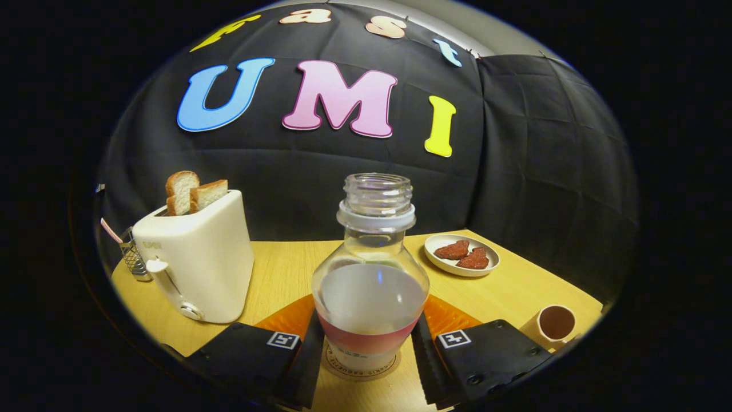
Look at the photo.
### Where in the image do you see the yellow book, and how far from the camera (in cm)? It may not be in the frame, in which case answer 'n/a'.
n/a

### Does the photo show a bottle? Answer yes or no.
yes

